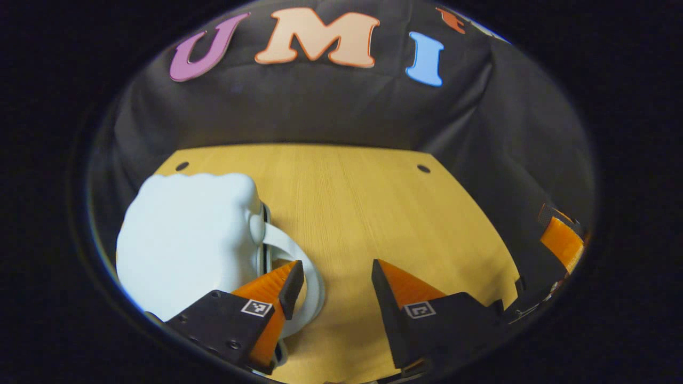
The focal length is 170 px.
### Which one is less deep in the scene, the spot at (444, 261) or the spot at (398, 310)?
the spot at (398, 310)

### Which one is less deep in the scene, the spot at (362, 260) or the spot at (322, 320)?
the spot at (322, 320)

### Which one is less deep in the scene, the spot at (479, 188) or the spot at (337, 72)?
the spot at (337, 72)

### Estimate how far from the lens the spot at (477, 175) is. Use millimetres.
582 mm

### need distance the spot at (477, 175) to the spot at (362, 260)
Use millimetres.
693 mm

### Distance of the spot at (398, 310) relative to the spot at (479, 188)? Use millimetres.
861 mm

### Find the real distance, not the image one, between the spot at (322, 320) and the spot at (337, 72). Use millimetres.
600 mm

